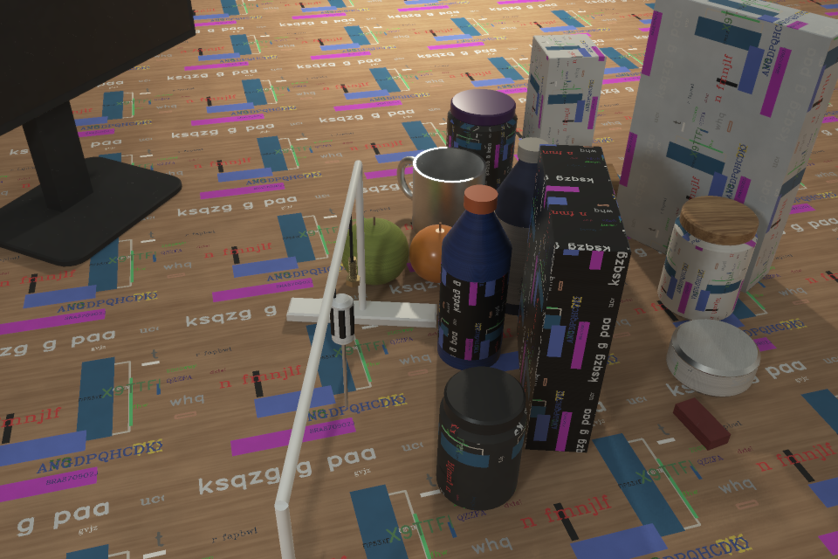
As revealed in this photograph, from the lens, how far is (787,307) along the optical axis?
0.882m

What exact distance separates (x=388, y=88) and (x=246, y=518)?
876mm

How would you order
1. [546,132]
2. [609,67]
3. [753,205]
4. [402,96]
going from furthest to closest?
1. [609,67]
2. [402,96]
3. [546,132]
4. [753,205]

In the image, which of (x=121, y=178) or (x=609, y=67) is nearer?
(x=121, y=178)

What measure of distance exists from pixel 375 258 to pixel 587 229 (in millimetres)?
311

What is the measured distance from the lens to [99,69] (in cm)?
97.2

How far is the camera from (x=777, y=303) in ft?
2.912

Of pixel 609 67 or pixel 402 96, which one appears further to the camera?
pixel 609 67

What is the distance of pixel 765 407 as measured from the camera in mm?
757

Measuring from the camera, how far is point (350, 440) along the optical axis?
0.713 m

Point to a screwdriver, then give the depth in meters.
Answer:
[343, 329], 0.614 meters

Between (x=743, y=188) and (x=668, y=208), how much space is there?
9.9cm

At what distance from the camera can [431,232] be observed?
2.877 feet

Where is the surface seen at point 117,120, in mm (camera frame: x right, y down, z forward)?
(-470, -248, 1225)

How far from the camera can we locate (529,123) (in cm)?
99.3

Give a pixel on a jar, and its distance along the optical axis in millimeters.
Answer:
(708, 258), 804 millimeters

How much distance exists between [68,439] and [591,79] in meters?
0.672

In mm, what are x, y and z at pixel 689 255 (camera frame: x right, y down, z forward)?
(280, -25, 816)

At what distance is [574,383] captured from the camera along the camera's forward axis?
656mm
